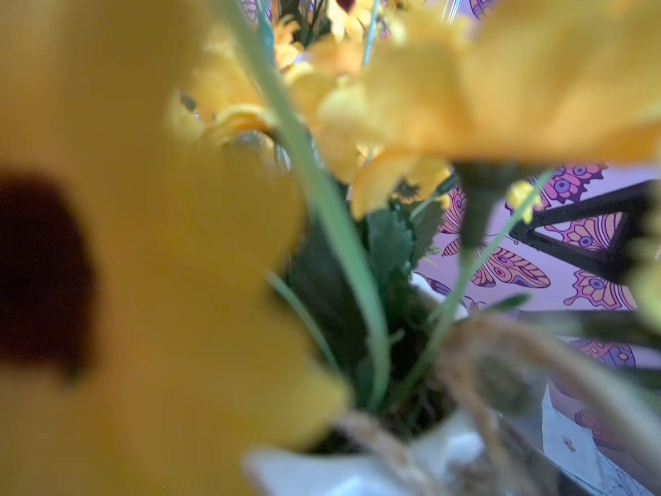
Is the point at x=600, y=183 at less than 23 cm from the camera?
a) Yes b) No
b)
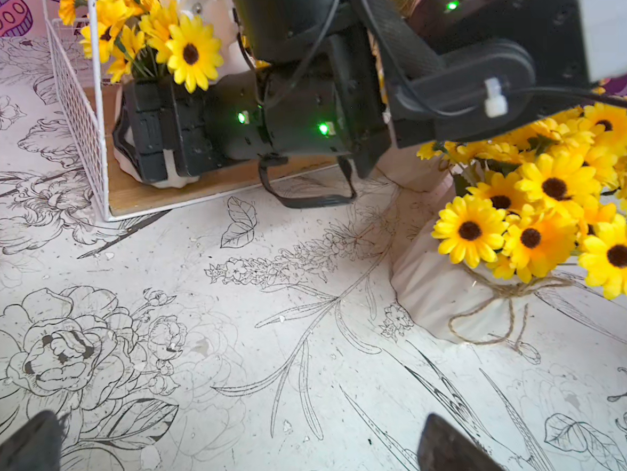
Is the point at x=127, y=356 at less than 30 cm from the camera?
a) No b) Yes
b)
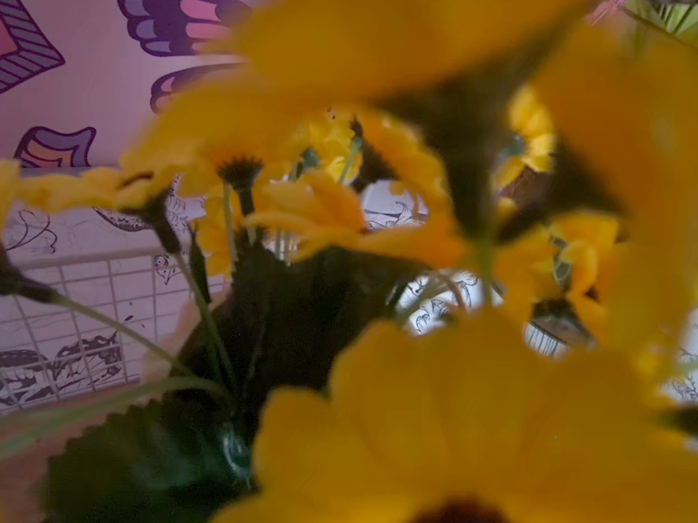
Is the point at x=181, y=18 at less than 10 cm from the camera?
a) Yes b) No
b)
